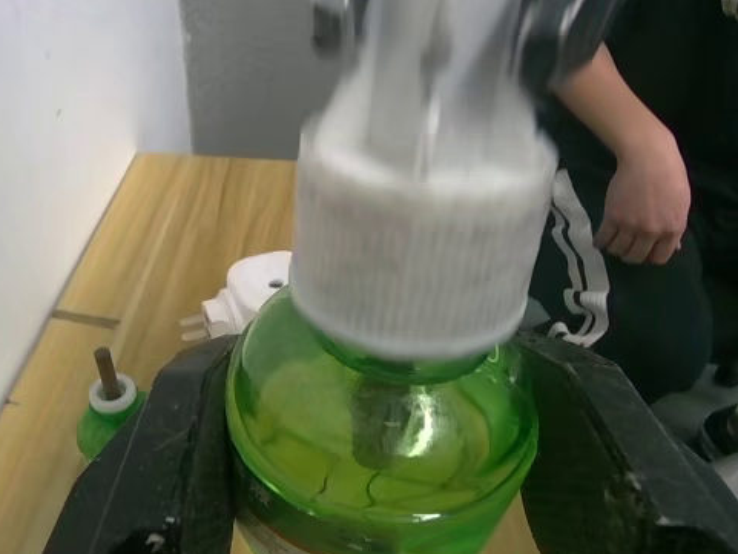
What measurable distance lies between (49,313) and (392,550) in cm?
38.7

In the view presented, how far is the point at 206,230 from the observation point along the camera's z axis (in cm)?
47.3

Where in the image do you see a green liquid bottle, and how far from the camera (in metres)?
(372, 468), 0.067 metres

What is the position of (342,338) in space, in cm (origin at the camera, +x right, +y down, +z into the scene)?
(-0.3, 0.6, 6.3)

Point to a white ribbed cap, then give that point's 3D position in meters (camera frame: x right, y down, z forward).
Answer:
(424, 252), at (0.005, -0.002, 0.056)

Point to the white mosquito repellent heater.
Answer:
(243, 287)

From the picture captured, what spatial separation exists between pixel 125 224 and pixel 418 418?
450mm

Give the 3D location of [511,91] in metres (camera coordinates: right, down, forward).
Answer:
(0.013, -0.017, 0.057)

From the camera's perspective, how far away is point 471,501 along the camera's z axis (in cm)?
7.1

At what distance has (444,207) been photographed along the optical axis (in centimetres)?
5.5

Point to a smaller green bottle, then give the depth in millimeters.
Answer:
(108,407), 254 millimeters

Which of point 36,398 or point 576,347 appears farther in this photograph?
point 36,398

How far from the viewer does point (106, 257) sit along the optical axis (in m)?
0.435

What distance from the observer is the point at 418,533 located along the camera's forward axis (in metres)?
0.069

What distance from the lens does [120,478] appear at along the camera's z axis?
0.059 metres

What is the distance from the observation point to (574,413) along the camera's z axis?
72 millimetres

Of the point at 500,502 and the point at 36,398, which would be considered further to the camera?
the point at 36,398

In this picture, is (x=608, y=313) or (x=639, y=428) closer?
(x=639, y=428)

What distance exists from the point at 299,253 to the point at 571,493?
42 mm

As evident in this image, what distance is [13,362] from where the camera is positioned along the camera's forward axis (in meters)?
0.345

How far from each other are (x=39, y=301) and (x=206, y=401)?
1.186ft
